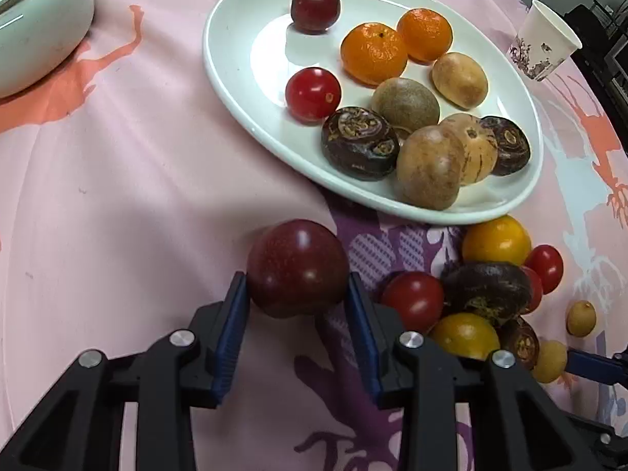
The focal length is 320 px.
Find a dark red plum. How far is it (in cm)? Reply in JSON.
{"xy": [298, 267], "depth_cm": 10.7}
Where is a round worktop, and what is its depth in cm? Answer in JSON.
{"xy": [101, 160], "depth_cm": 14.7}
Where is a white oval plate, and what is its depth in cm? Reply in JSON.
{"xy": [244, 78], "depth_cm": 18.0}
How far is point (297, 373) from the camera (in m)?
0.123
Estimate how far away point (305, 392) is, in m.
0.120
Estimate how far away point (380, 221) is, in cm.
16.3
